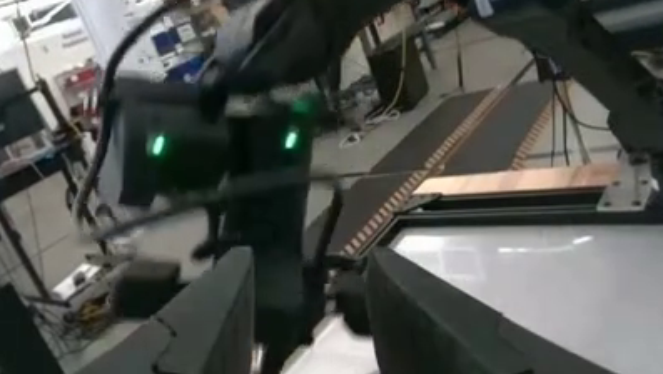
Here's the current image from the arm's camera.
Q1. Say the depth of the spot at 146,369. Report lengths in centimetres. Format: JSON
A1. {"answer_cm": 5.9}

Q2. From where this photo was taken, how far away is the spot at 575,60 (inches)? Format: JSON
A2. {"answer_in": 20.8}

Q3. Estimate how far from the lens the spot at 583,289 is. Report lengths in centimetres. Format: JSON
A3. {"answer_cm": 69.0}

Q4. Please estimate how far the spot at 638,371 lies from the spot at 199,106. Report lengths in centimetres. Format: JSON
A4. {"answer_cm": 48.7}

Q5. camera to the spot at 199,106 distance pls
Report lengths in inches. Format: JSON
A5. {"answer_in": 13.2}

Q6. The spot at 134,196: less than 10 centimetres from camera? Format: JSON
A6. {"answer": false}

